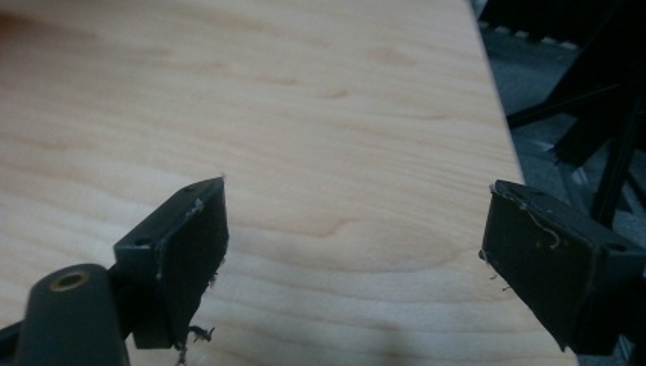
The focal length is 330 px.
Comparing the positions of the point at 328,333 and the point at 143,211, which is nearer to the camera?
the point at 328,333

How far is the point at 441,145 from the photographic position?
195mm

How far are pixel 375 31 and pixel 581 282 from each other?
0.872 feet

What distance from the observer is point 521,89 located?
4.669ft

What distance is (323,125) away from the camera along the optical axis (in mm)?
190

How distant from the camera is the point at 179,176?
151 mm

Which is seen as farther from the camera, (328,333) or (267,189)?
(267,189)

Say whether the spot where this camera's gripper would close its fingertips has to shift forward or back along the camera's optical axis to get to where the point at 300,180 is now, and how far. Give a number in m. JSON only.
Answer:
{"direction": "forward", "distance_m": 0.048}

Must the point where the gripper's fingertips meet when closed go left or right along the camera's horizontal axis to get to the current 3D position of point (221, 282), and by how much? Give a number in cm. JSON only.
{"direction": "left", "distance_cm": 4.6}

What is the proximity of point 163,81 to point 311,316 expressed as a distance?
160 mm

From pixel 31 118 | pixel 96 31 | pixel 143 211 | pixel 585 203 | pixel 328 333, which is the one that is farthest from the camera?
pixel 585 203

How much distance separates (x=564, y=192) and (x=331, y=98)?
1147 millimetres

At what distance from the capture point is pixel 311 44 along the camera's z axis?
25.1cm

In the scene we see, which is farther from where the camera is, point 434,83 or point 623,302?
point 434,83

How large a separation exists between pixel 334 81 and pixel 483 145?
103 mm

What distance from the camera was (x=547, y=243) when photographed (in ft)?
0.239

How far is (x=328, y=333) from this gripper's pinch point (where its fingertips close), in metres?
0.047

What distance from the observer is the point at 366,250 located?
0.140 meters

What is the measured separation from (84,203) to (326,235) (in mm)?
100

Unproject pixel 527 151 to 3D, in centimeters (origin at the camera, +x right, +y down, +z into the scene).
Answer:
(72.4, -10.9, 116.0)

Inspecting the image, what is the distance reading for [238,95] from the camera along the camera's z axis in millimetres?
197

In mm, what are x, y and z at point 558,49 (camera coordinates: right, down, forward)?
(1270, -716, 1769)

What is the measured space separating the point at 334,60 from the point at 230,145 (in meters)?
0.116

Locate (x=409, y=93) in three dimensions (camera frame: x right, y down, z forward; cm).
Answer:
(5.9, -6.1, 22.7)

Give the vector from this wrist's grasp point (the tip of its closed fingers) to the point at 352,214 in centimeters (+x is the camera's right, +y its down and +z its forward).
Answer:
(0.5, 0.8, 3.9)

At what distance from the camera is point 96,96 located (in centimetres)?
17.7

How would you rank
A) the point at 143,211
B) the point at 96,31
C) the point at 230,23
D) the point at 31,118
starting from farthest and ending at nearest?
the point at 230,23 → the point at 96,31 → the point at 31,118 → the point at 143,211
